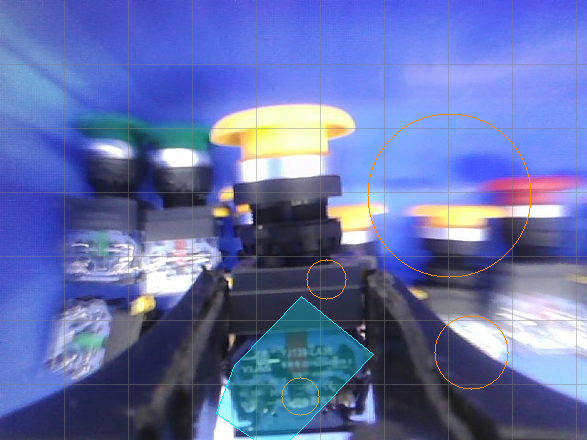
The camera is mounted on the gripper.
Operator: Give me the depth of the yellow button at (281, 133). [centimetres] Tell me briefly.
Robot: Estimated at 11.5 centimeters.
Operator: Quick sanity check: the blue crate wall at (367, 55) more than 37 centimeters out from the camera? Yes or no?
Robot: No
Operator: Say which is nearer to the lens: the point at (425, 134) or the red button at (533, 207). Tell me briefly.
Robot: Closer: the red button at (533, 207)
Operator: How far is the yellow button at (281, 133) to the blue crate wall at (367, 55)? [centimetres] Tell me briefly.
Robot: It comes to 9.0 centimeters.
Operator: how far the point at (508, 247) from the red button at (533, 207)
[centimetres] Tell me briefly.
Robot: 2.1 centimeters or so.
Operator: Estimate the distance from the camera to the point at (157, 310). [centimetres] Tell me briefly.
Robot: Depth: 21.3 centimeters.
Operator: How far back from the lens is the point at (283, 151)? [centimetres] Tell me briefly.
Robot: About 11.5 centimeters.
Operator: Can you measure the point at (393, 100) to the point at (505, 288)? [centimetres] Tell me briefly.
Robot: 10.3 centimeters or so.
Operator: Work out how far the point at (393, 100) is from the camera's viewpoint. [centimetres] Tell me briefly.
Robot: Maybe 22.8 centimeters.
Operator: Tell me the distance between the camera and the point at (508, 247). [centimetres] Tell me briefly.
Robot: Around 21.1 centimeters.
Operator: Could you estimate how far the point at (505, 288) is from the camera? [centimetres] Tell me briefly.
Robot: 20.6 centimeters or so.
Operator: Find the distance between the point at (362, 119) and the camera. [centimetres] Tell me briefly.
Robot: 24.0 centimeters or so.
